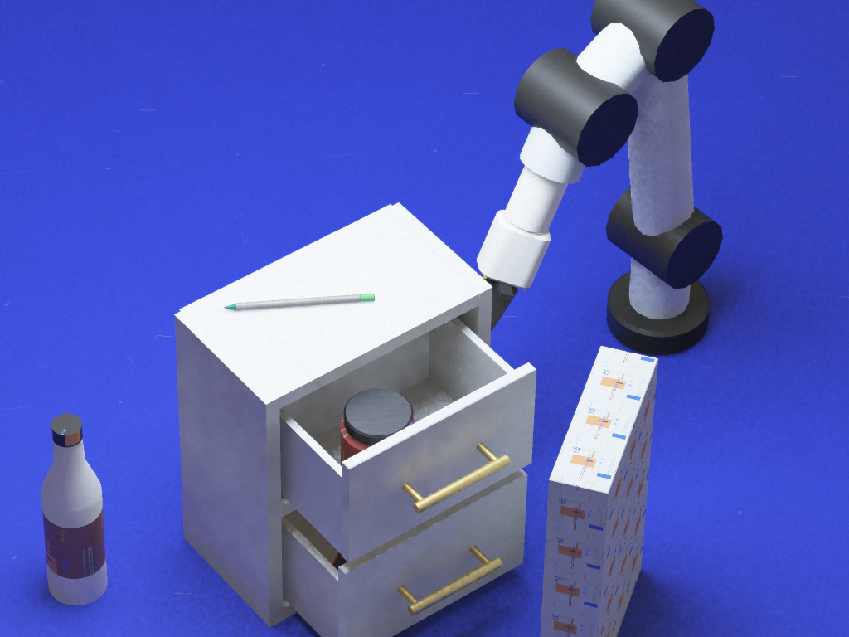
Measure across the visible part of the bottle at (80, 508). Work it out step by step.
True size ≈ 5.9 cm
Edges: (43, 511), (102, 507)
Apparent size = √((102 − 43)² + (511 − 507)²) = 59 px
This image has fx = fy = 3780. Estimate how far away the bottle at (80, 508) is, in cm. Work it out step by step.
Distance = focal length × true size ÷ apparent size = 3780 × 5.9 ÷ 59 = 378.0 cm
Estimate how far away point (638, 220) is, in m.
3.998
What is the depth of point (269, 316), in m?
3.671
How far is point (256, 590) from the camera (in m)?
3.793
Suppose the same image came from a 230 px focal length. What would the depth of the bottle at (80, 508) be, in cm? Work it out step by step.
Distance = focal length × true size ÷ apparent size = 230 × 5.9 ÷ 59 = 23.0 cm
